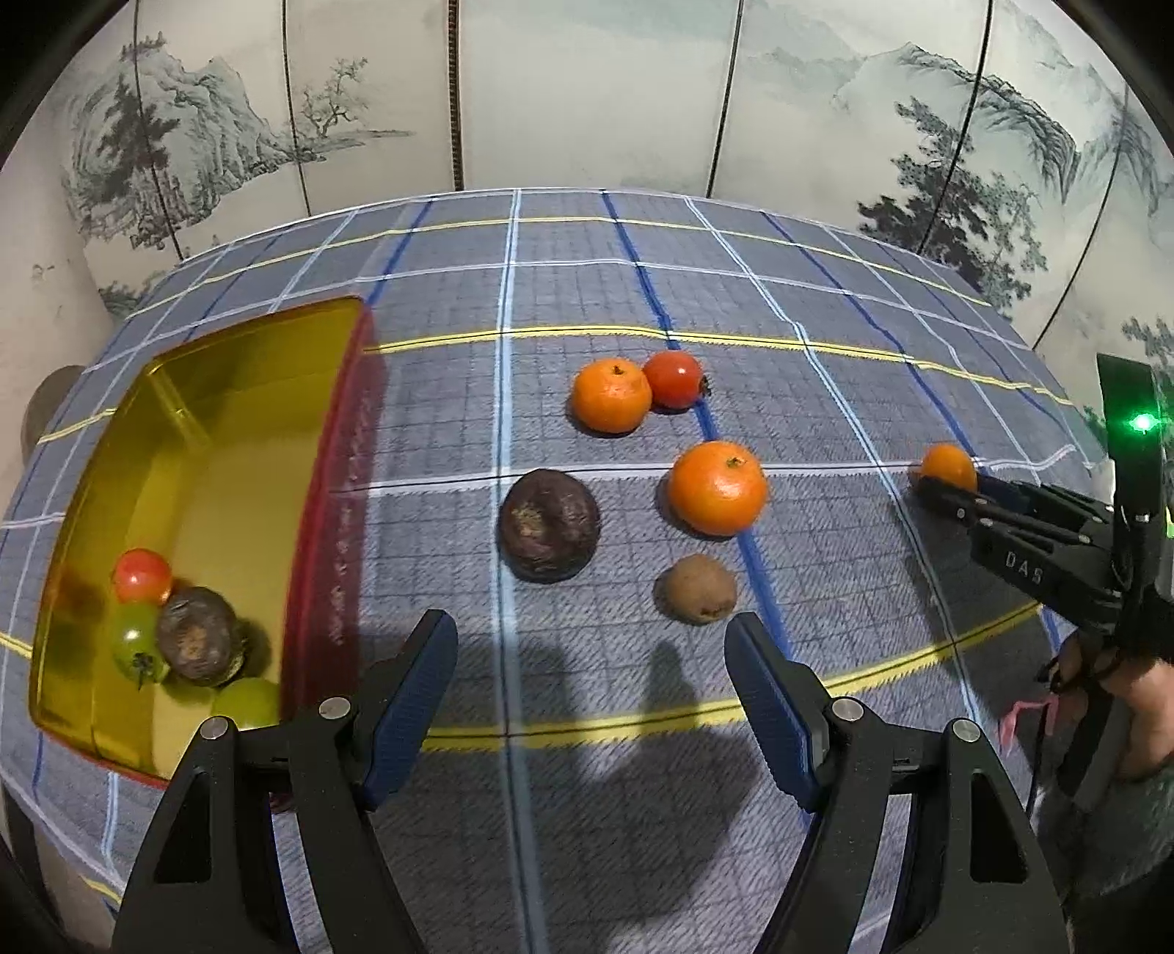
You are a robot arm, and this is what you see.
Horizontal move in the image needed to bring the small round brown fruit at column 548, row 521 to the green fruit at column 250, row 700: left.
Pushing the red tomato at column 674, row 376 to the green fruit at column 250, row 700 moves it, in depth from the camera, closer
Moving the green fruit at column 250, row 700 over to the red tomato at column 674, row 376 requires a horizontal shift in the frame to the right.
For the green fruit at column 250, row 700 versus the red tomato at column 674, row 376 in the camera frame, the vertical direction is down.
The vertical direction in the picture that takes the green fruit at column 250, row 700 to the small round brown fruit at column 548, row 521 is up.
